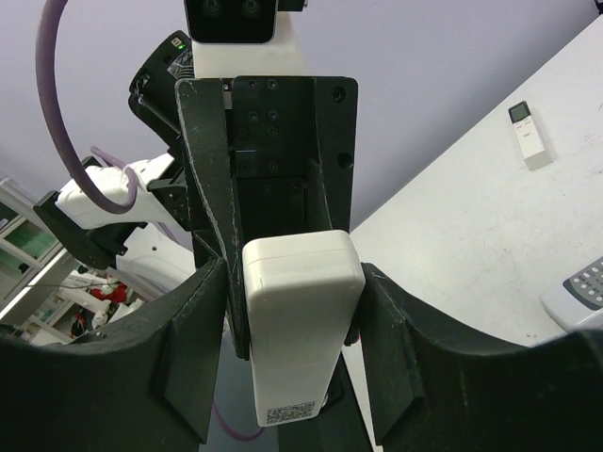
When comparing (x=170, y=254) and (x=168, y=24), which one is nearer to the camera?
(x=170, y=254)

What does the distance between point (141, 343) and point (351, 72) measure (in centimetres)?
71.7

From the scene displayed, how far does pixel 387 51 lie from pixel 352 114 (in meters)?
0.601

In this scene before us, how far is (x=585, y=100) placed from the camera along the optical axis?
21.49 inches

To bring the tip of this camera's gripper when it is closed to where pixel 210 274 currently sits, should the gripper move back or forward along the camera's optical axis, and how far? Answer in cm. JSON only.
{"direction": "back", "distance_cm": 2.3}

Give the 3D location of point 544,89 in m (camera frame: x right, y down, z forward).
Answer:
(0.421, -0.232, 0.630)

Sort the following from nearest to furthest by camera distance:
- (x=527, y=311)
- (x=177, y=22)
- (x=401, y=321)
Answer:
1. (x=401, y=321)
2. (x=527, y=311)
3. (x=177, y=22)

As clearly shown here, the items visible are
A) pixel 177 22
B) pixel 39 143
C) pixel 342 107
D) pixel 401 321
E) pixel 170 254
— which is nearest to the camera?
pixel 401 321

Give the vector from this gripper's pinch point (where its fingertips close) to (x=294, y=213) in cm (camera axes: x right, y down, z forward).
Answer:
(0.0, -2.5, 5.2)

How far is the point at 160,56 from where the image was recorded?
0.760ft

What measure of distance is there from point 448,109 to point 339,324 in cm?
74.7

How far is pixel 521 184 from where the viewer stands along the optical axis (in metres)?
0.528

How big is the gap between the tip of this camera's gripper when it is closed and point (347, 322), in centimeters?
3.5

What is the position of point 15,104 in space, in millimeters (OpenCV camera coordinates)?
(-525, -223, 678)

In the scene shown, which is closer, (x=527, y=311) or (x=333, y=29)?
(x=527, y=311)

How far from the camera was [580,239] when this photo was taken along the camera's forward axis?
412 millimetres

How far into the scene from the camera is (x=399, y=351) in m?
0.087

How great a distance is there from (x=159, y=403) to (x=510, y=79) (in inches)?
34.40

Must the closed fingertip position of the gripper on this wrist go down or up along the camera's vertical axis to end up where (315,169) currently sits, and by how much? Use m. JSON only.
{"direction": "up", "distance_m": 0.044}

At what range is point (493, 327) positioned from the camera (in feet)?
1.367

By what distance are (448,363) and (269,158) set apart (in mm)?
147

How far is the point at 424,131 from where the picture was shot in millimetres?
769

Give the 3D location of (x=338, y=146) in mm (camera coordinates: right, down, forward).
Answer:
(18, -37, 174)

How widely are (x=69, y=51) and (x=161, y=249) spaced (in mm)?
424

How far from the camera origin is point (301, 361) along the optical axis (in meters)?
0.136

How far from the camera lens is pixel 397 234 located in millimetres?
659

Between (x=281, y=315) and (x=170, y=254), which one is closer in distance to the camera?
(x=281, y=315)
